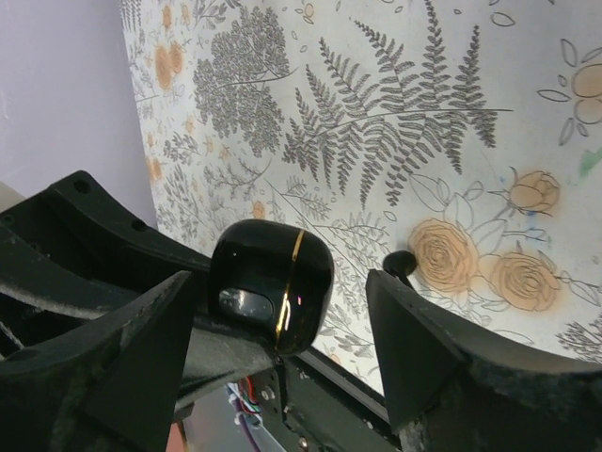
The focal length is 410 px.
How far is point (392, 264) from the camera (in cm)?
21.8
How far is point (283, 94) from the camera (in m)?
0.278
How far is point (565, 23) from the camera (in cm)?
13.9
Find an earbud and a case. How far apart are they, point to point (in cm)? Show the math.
Earbud: at (400, 266), depth ≈ 21.6 cm
Case: at (273, 297), depth ≈ 14.1 cm
Gap across the image ≈ 6.6 cm
Depth gap = 21.6 - 14.1 = 7.5 cm
Total distance = √(gap across the image² + depth gap²) = √(6.6² + 7.5²) = 10.0 cm
